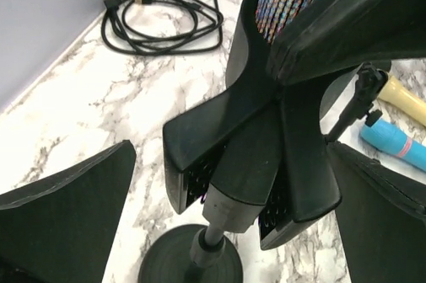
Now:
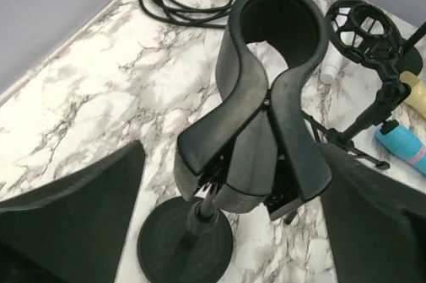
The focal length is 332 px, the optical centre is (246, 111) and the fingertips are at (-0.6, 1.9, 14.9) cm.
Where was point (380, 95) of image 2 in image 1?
[359, 85]
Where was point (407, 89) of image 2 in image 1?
[383, 77]
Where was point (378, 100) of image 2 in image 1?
[358, 91]
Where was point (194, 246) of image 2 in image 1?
[200, 280]
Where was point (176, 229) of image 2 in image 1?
[179, 262]
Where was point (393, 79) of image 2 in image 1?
[368, 68]
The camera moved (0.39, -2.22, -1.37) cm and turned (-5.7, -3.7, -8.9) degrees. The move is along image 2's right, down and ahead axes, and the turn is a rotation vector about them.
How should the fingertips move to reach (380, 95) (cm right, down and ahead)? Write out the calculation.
In image 1: (359, 85)
Lens distortion: small
Without the rotation = (359, 85) rotated by (5.7, 3.7, 8.9) degrees = (390, 71)
Parallax in y = 71 - 95 = -24 px
Pixels from centre = 71 - 111 = -40 px
Depth = (focal length × move down - pixels from centre × move ahead) / parallax = (332 × (-2.22) - (-40) × (-1.37)) / (-24) = (-737.04 - 54.8) / (-24) = -791.84 / (-24) = 33.0 cm
Right of the camera ≈ 13.5 cm
Down from the camera ≈ -1.5 cm
From the fingertips = (right, down, depth) - fingertips = (13.5, -1.5, 33.0) - (-0.6, 1.9, 14.9) = (14.1, -3.4, 18.1) cm
Between the fingers? no
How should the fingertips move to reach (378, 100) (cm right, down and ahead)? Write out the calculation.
In image 1: (358, 91)
Lens distortion: small
Without the rotation = (358, 91) rotated by (5.7, 3.7, 8.9) degrees = (388, 77)
Parallax in y = 77 - 100 = -23 px
Pixels from centre = 77 - 111 = -34 px
Depth = (focal length × move down - pixels from centre × move ahead) / parallax = (332 × (-2.22) - (-34) × (-1.37)) / (-23) = (-737.04 - 46.58) / (-23) = -783.62 / (-23) = 34.1 cm
Right of the camera = (x - centre x) × depth / focal length = (378 - 246) × 34.1 / 332 = 13.6 cm
Down from the camera = (y - centre y) × depth / focal length = (100 - 111) × 34.1 / 332 = -1.1 cm
From the fingertips = (right, down, depth) - fingertips = (13.6, -1.1, 34.1) - (-0.6, 1.9, 14.9) = (14.2, -3.0, 19.2) cm
Between the fingers? no
